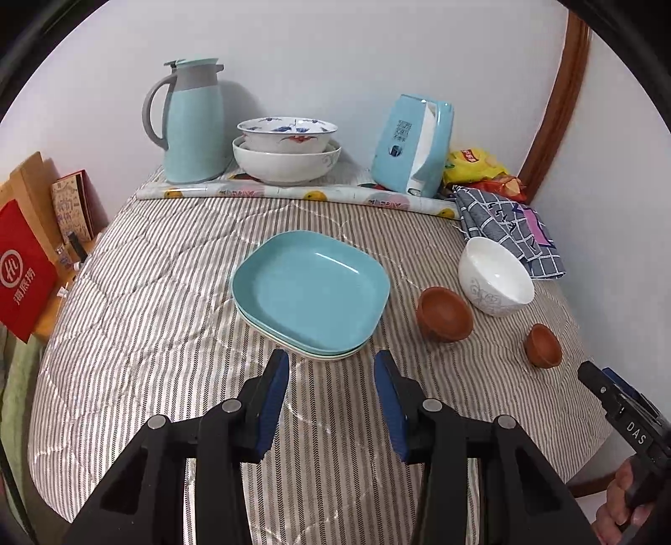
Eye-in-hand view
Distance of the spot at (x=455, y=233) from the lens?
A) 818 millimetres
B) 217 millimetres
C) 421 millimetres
C) 421 millimetres

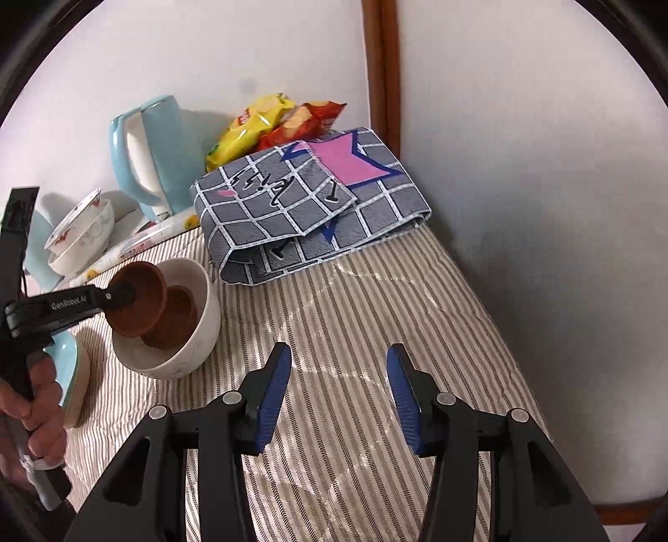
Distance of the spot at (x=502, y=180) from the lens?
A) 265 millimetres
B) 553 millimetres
A) 265 millimetres

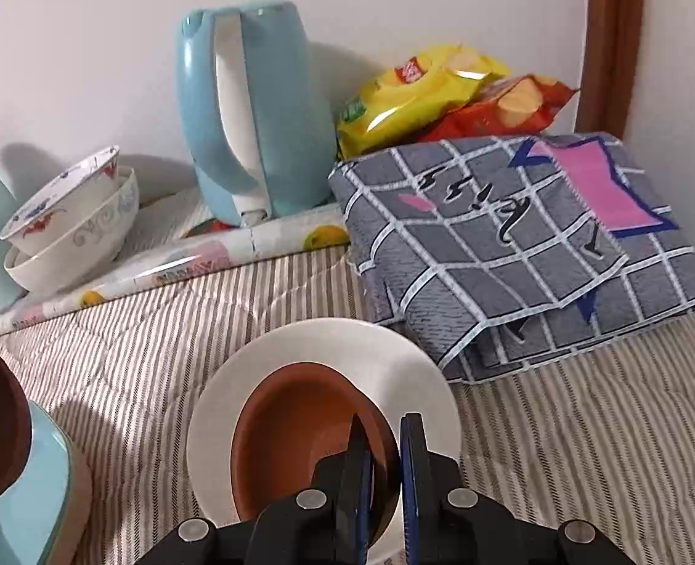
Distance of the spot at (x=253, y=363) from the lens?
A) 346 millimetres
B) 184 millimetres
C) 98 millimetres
B) 184 millimetres

